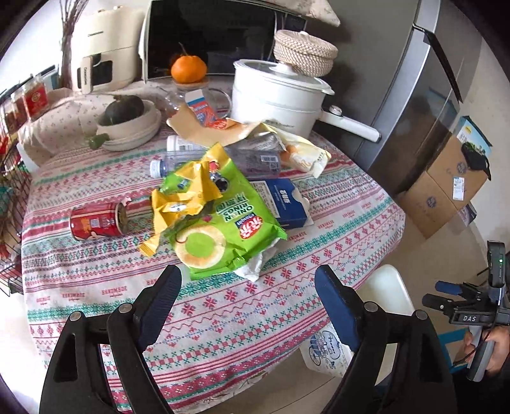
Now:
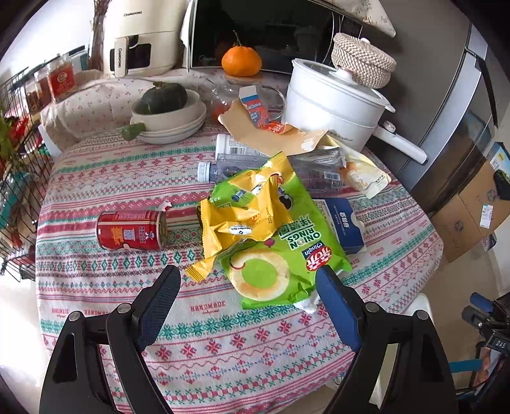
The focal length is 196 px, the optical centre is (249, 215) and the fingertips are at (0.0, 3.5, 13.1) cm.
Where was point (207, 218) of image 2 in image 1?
[155, 204]
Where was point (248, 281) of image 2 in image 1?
[191, 252]
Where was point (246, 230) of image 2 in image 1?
[182, 206]
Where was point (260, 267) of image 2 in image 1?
[200, 239]
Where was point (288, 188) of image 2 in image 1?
[224, 172]
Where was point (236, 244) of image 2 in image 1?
[177, 221]
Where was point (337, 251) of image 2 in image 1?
[267, 219]
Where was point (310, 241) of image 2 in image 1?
[243, 213]
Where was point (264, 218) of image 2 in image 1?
[196, 195]
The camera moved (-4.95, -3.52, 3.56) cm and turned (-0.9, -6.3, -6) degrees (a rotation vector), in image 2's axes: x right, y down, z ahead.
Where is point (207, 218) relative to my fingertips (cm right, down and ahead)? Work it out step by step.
Same point in image 1: (155, 204)
Lens distortion: too large to triangulate
Depth ≈ 21.1 cm
Right of the camera = (x − centre x) × depth ÷ focal length = (207 − 249) × 21.1 ÷ 196 = -4.5 cm
Down from the camera = (y − centre y) × depth ÷ focal length = (218 − 215) × 21.1 ÷ 196 = 0.3 cm
Offset = (right, down, depth) − fingertips = (-4.5, 0.3, 21.1) − (0.0, 3.5, 13.1) = (-4.5, -3.2, 8.0) cm
Would the fingertips close on that exact spot? no
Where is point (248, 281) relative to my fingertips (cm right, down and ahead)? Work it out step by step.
Same point in image 1: (191, 252)
Lens distortion: small
With the camera's turn undone = (191, 252) rotated by (0.9, 6.3, 6) degrees = (211, 243)
Disparity in y = 243 − 281 = -38 px
Pixels from centre = 243 − 215 = 28 px
Depth = (focal length × move down − pixels from centre × move ahead) ÷ disparity = (196 × (-3.52) − 28 × 3.56) ÷ (-38) = (-689.92 − 99.68) ÷ (-38) = -789.6 ÷ (-38) = 20.8 cm
Right of the camera ≈ -0.1 cm
Down from the camera ≈ 7.3 cm
Offset = (right, down, depth) − fingertips = (-0.1, 7.3, 20.8) − (0.0, 3.5, 13.1) = (-0.1, 3.8, 7.7) cm
Would the fingertips close on that exact spot? no
